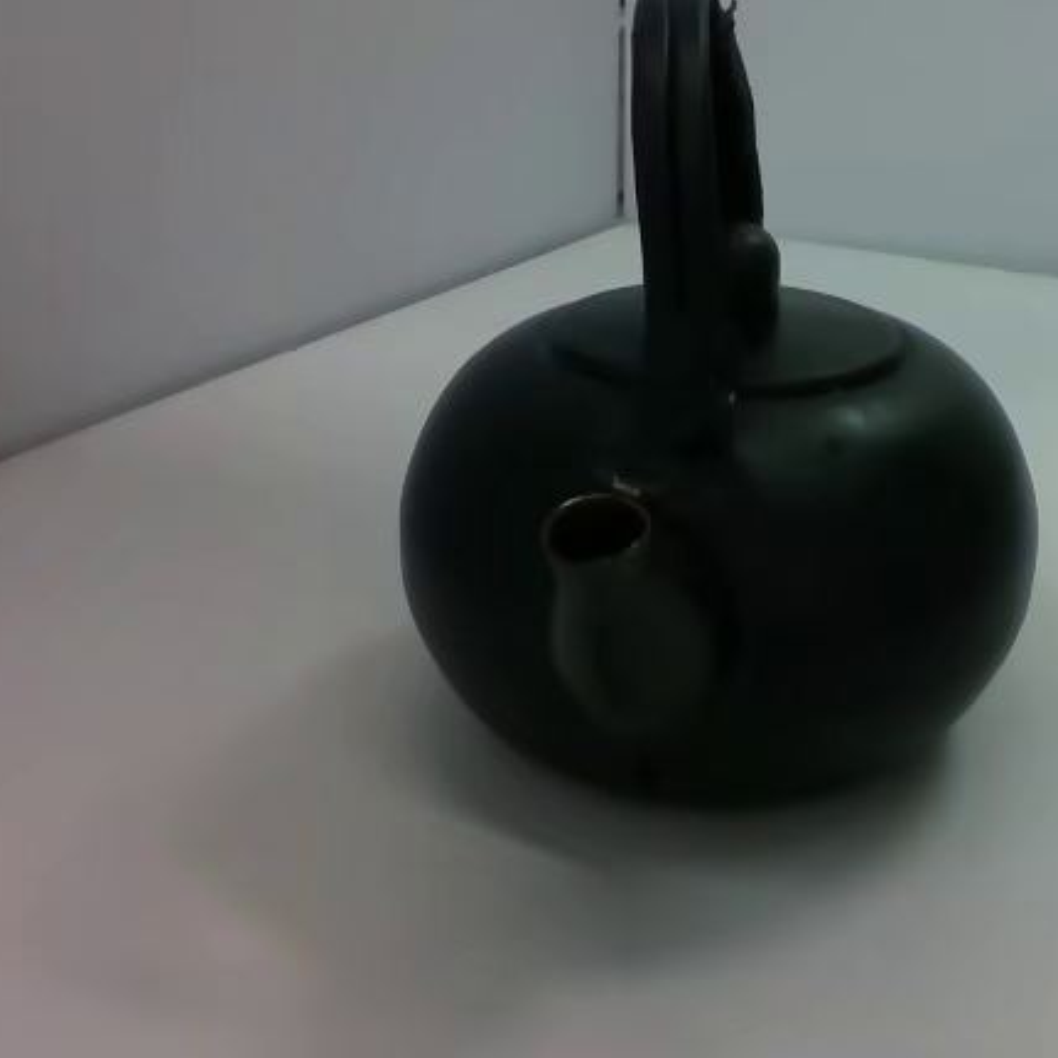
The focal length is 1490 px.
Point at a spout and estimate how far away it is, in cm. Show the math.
Position in the image: (634, 651)
Opposite edges: (550, 648), (684, 586)
Size in the image = √((684 - 550)² + (648 - 586)²) = 148 px
Actual size ≈ 2.4 cm
Distance from the camera = focal length · actual size / size in the image = 1490 · 2.4 / 148 = 24.2 cm
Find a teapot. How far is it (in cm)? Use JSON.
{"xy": [722, 506], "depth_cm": 26.1}
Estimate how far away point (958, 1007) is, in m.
0.253
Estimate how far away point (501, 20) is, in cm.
66.5
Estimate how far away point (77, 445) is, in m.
0.472
